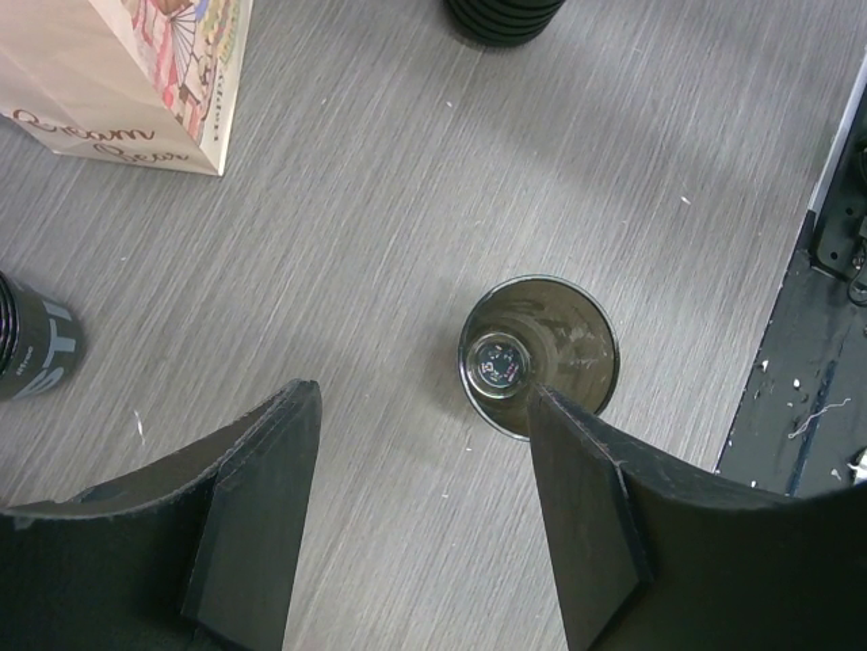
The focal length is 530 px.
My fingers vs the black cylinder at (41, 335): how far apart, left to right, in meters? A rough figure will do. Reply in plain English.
The horizontal offset in the image from the tool tip to the black cylinder at (41, 335) is 0.20 meters to the left.
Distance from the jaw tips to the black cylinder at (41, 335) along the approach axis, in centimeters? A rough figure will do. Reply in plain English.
Along where the gripper points, the separation between its tips and the black cylinder at (41, 335) is 9 centimeters.
